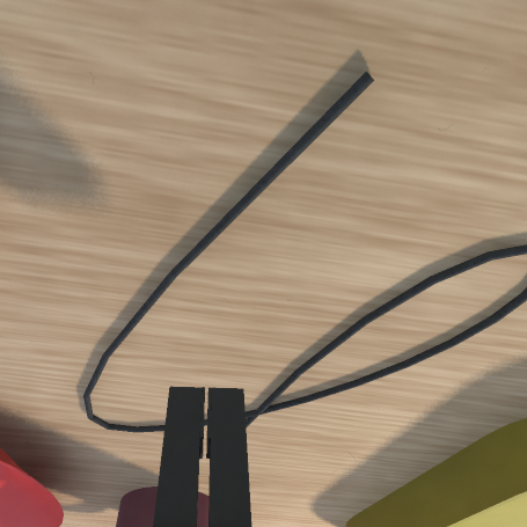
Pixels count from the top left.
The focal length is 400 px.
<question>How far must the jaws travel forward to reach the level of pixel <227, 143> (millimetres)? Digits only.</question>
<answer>31</answer>
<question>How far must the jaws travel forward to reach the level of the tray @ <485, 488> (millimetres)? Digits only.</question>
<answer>16</answer>
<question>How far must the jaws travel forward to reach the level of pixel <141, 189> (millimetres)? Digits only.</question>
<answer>32</answer>
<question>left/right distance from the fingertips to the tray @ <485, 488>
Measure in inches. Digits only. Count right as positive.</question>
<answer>5.4</answer>
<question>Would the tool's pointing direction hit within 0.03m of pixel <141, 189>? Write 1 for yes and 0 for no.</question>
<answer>0</answer>
